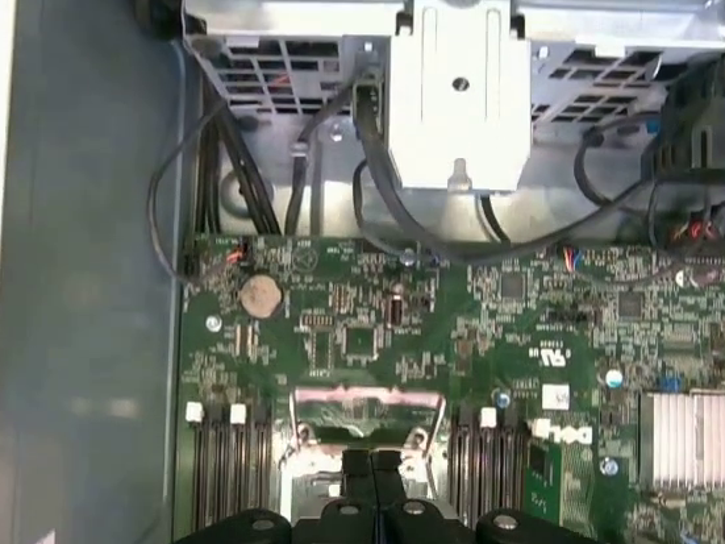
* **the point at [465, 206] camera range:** 27.3 centimeters.
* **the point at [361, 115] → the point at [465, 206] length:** 9.9 centimeters.
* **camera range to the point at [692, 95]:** 20.0 centimeters.
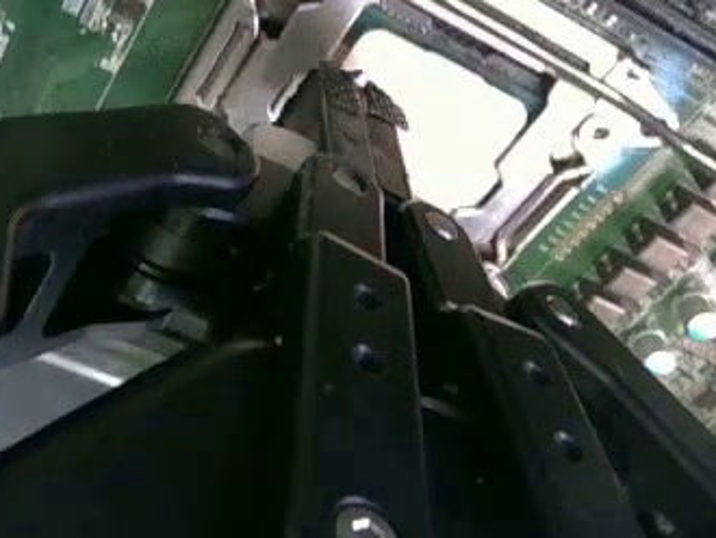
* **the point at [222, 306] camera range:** 11.2 centimeters.
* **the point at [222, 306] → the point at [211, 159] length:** 1.9 centimeters.
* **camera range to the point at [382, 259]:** 10.9 centimeters.
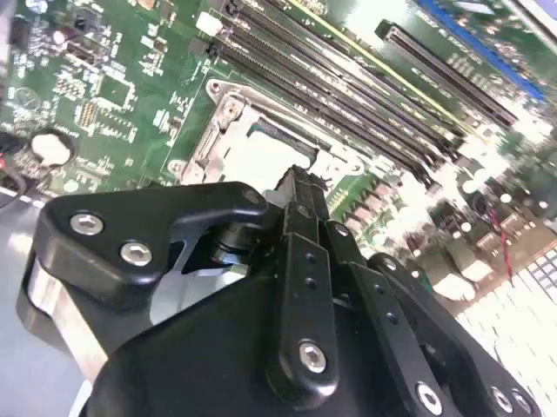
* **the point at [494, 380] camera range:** 8.0 centimeters.
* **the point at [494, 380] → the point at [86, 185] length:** 21.1 centimeters.
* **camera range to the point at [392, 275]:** 10.9 centimeters.
